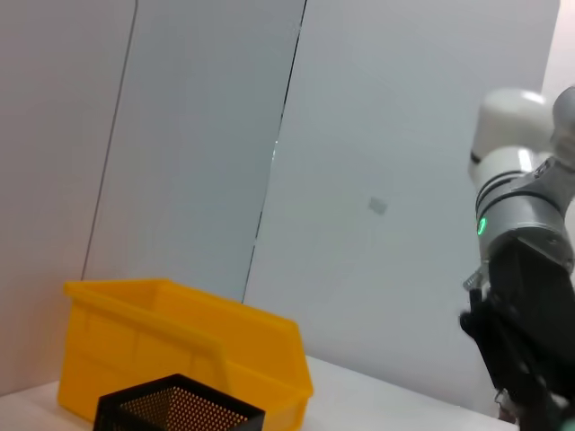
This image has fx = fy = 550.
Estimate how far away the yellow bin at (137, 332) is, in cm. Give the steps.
Actual span ≈ 22.9 cm
Opposite edges: (66, 347), (305, 360)
Apparent span = √((305 − 66)² + (360 − 347)²) = 239 px
Depth = focal length × actual span / apparent span = 550 × 22.9 / 239 = 52.7 cm
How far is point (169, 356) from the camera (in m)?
0.465
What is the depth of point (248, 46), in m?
0.810
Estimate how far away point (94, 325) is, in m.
0.506
